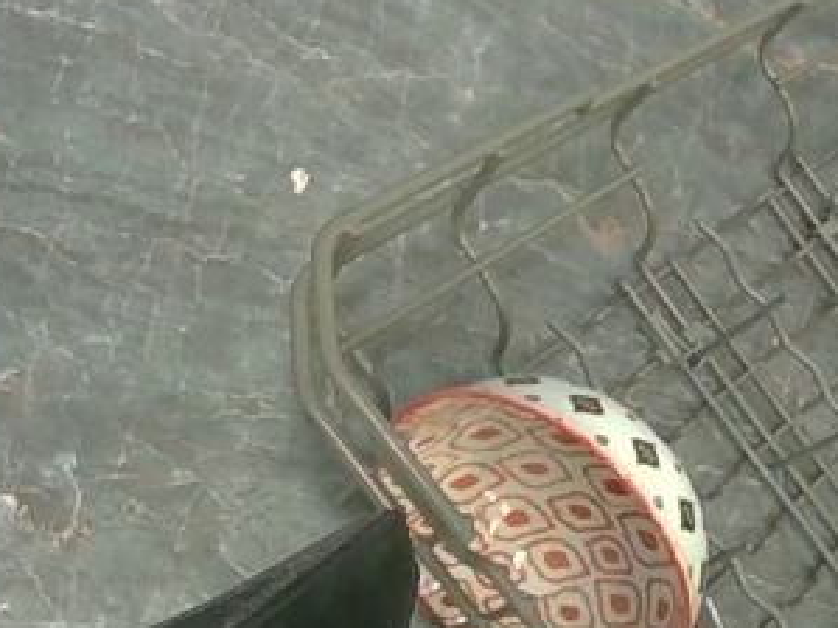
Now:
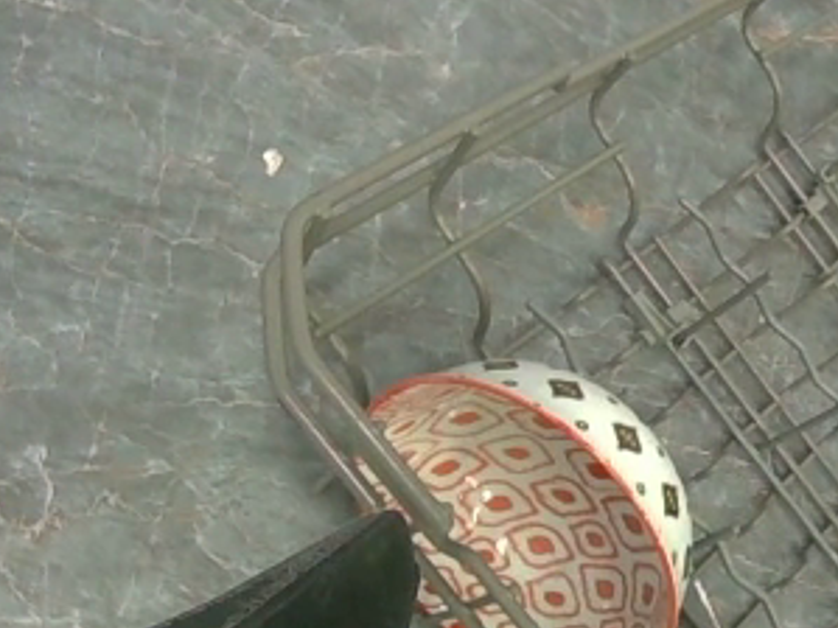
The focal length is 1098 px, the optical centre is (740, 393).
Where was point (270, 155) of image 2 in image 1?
[298, 174]
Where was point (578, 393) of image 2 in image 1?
[598, 409]
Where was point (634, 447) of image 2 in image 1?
[652, 462]
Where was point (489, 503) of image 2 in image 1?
[506, 517]
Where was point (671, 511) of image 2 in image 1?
[687, 526]
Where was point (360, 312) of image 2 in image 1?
[382, 328]
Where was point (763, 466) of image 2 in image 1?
[775, 487]
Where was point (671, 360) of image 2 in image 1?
[685, 380]
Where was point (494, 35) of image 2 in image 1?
[517, 60]
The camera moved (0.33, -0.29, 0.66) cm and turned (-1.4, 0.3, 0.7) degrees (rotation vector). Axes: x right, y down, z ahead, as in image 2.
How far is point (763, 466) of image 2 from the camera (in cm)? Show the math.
Same point in image 1: (775, 487)
Lens distortion: small
Corrected for the turn = (775, 487) rotated by (1.4, -0.3, -0.7) degrees = (770, 460)
Parallax in x = 770 - 763 = 7 px, too small to triangulate
Depth ~ 46.8 cm
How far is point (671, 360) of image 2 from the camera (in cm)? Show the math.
Same point in image 1: (685, 380)
Lens distortion: small
Corrected for the turn = (685, 380) rotated by (1.4, -0.3, -0.7) degrees = (679, 354)
Parallax in x = 679 - 671 = 8 px, too small to triangulate
Depth ~ 46.6 cm
